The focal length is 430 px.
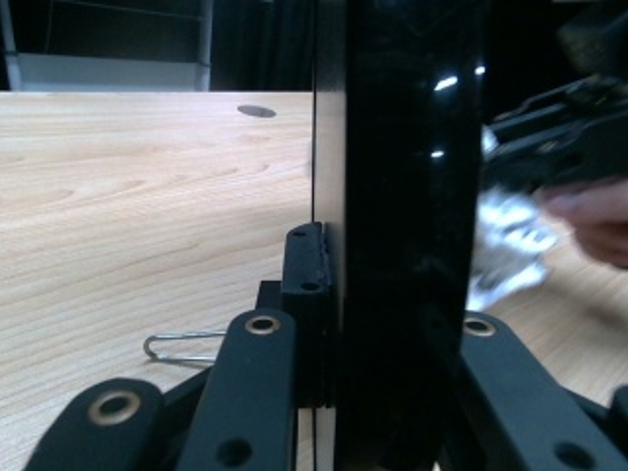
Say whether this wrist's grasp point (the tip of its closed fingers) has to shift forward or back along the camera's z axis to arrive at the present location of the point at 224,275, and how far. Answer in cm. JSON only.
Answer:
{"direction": "forward", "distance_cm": 13.1}

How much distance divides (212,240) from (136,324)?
8.6cm

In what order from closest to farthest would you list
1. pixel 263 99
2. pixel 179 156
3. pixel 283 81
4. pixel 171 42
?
pixel 179 156
pixel 263 99
pixel 171 42
pixel 283 81

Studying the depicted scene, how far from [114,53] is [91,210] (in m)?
1.569

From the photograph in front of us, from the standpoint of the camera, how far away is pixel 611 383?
233 mm

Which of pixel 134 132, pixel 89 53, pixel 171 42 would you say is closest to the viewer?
pixel 134 132

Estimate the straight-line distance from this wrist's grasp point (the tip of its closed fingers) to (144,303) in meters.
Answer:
0.138

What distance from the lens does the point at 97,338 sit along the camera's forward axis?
0.188 m

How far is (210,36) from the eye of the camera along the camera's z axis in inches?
67.59

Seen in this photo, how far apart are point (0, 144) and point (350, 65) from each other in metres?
0.377

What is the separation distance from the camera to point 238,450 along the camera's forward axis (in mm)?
50

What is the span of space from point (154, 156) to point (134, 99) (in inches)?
6.68

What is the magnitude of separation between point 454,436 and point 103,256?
0.727ft

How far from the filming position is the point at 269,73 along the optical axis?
1789 millimetres

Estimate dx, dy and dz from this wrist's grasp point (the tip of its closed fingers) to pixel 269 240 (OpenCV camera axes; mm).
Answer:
(-36, -4, 173)

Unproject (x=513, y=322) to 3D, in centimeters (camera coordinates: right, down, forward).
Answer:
(12.1, 5.3, 26.1)

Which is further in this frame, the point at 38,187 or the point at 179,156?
the point at 179,156

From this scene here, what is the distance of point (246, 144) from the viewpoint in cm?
43.3

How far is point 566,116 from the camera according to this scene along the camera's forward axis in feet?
0.727

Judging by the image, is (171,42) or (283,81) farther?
(283,81)

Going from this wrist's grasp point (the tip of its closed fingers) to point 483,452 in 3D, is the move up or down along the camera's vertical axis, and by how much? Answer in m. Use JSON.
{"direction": "down", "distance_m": 0.022}

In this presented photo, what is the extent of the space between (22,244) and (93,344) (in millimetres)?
90

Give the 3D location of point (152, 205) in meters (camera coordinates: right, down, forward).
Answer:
(-0.113, -0.021, 0.294)

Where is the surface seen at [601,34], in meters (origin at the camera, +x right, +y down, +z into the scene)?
(0.128, -0.090, 0.192)

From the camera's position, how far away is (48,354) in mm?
175

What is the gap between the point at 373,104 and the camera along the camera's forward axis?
0.051m

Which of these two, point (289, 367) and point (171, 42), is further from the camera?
point (171, 42)
